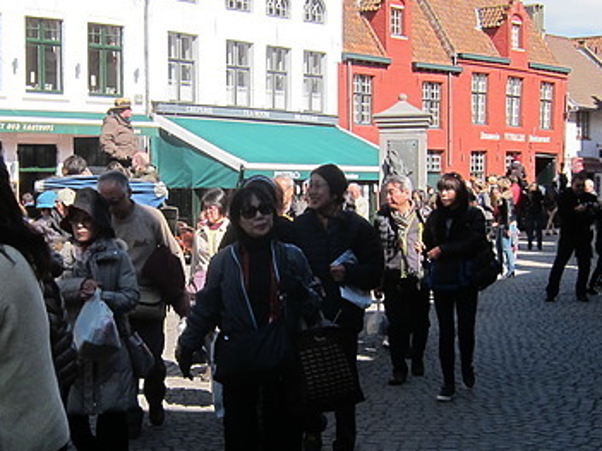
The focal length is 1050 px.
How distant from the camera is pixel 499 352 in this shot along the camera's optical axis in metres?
10.6

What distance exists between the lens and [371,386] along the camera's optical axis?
29.1ft

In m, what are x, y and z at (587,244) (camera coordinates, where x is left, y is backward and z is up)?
(-3.91, -14.64, -0.26)

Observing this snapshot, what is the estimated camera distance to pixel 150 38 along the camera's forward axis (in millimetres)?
26083

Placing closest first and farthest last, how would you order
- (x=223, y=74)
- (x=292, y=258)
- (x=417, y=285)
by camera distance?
1. (x=292, y=258)
2. (x=417, y=285)
3. (x=223, y=74)

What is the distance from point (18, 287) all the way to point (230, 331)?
2.23 m

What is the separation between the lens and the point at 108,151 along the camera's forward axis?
1205 cm

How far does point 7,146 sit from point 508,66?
23436 mm

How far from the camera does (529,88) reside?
42.6 meters

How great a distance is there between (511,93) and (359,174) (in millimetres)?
15590

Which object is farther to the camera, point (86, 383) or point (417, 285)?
point (417, 285)

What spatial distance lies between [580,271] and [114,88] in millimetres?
14117

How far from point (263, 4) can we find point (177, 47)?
3.53 metres

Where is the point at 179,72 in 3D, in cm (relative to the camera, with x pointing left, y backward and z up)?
(317, -2713, 396)

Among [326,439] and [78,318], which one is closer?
[78,318]

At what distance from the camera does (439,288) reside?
8.34 m

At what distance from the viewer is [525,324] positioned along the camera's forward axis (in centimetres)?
1259

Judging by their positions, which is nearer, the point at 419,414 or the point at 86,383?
the point at 86,383

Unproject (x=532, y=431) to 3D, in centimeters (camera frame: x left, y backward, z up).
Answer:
(-155, -711, -138)

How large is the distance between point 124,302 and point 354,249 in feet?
5.47

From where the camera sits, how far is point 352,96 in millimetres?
33117

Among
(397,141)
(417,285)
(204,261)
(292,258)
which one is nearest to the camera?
(292,258)

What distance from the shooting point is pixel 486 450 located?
659 cm
